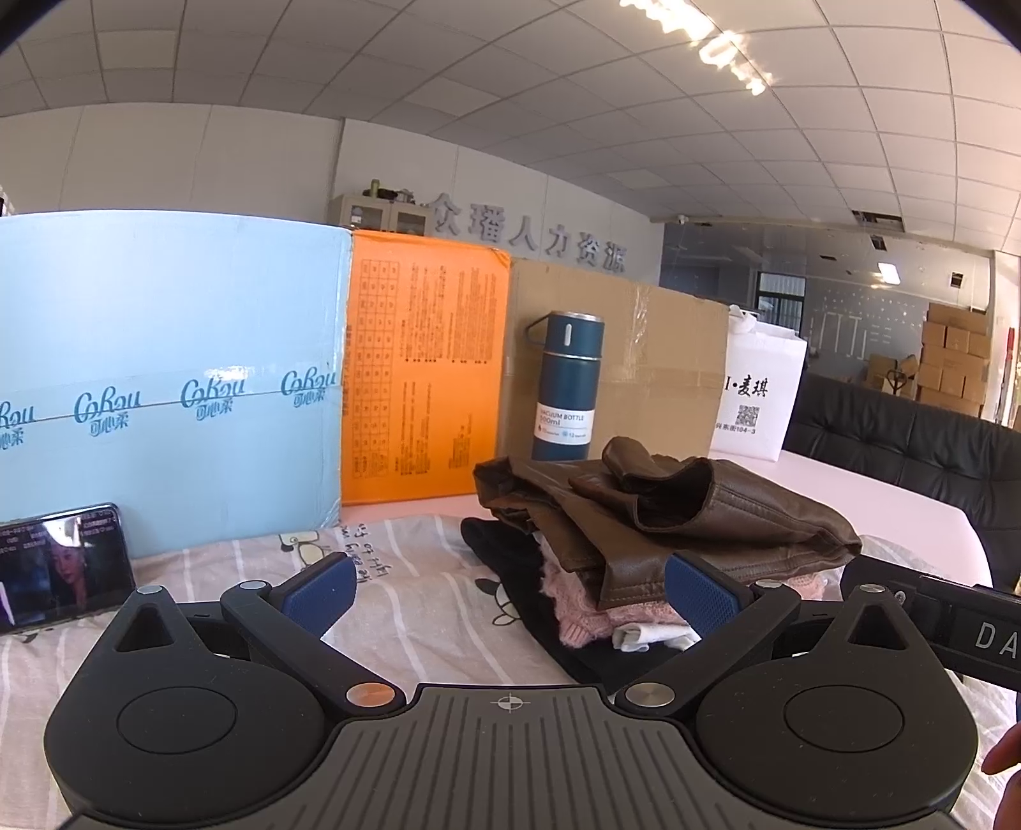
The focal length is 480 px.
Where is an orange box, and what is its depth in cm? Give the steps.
Location: (415, 377)
Edges: (412, 500), (433, 238)
Span in pixels = √((433 - 412)² + (500 - 238)²) = 263 px
Real span ≈ 28.8 cm
Depth = focal length × real span / span in pixels = 480 × 28.8 / 263 = 52.6 cm
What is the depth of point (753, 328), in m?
0.802
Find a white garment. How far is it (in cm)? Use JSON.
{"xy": [645, 639], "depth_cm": 25.1}
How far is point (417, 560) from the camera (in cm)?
39.5
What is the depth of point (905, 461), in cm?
131.1
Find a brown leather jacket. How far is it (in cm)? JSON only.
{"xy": [670, 505], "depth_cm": 28.2}
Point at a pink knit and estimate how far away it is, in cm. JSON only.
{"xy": [581, 601], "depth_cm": 26.8}
